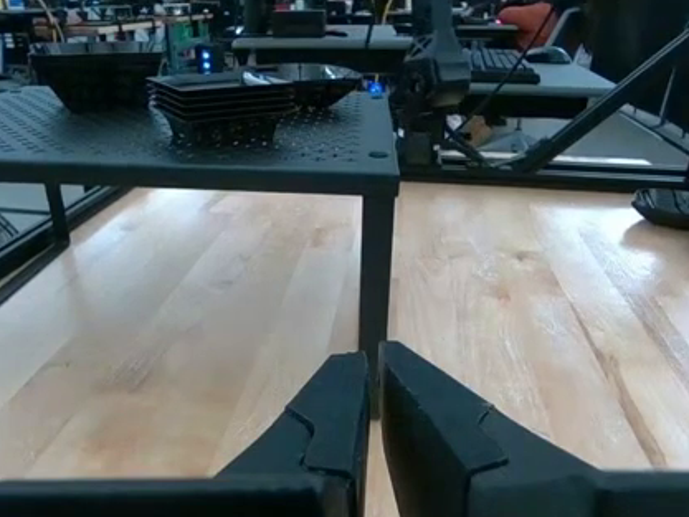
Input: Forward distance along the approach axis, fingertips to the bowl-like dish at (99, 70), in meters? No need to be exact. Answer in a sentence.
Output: The approach depth from the fingertips to the bowl-like dish at (99, 70) is about 0.29 m.
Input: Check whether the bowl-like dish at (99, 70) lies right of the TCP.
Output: no
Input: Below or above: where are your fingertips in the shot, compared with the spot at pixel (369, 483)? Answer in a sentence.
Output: The fingertips appear above the spot at pixel (369, 483) in the shot.
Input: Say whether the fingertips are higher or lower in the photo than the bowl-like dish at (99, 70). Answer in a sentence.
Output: The fingertips are lower in the photo.
